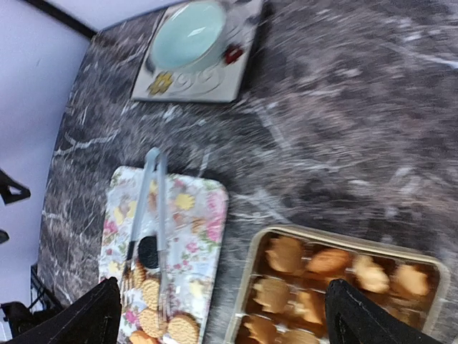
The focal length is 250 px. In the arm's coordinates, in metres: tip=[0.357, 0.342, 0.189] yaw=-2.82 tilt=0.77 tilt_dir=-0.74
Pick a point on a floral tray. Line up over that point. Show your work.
Floral tray: pixel (196, 200)
Going straight down, the gripper lands at: (285, 257)
Offset right in the image ≈ -0.120 m
Offset up in the image ≈ 0.062 m
Image right, in the arm's axes = (cos(yaw), sin(yaw)) = (cos(-2.82), sin(-2.82)) = (-0.949, -0.316)
Image up, in the arm's axes = (-sin(yaw), cos(yaw)) = (0.316, -0.949)
Move = offset right · image right + offset up · image up = -0.120 · (-0.949, -0.316) + 0.062 · (0.316, -0.949) = (0.133, -0.021) m
New position = tip + move = (0.357, 0.342) + (0.133, -0.021) = (0.490, 0.321) m
Distance to move = √(0.133² + (-0.021)²) = 0.135 m
Lined up before moving (within 0.02 m)? 0.135 ≥ 0.02, so no
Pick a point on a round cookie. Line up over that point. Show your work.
Round cookie: pixel (183, 329)
Going straight down, the gripper lands at: (285, 257)
Offset right in the image ≈ -0.138 m
Offset up in the image ≈ -0.112 m
Image right, in the arm's axes = (cos(yaw), sin(yaw)) = (cos(-2.82), sin(-2.82)) = (-0.949, -0.316)
Image up, in the arm's axes = (-sin(yaw), cos(yaw)) = (0.316, -0.949)
Move = offset right · image right + offset up · image up = -0.138 · (-0.949, -0.316) + (-0.112) · (0.316, -0.949) = (0.096, 0.150) m
New position = tip + move = (0.357, 0.342) + (0.096, 0.150) = (0.453, 0.492) m
Distance to move = √(0.096² + 0.150²) = 0.178 m
Lined up before moving (within 0.02 m)? 0.178 ≥ 0.02, so no
